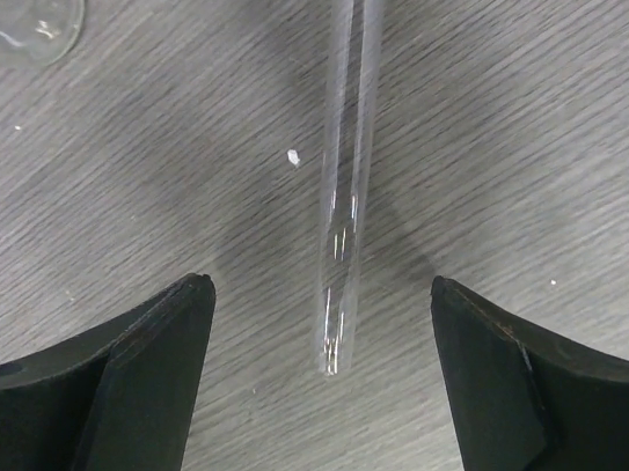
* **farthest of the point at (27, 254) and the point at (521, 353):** the point at (27, 254)
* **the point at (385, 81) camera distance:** 0.139 metres
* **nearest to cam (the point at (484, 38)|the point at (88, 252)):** the point at (484, 38)
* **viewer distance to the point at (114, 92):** 0.151 metres
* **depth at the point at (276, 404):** 0.178 metres
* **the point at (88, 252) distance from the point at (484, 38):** 0.153 metres
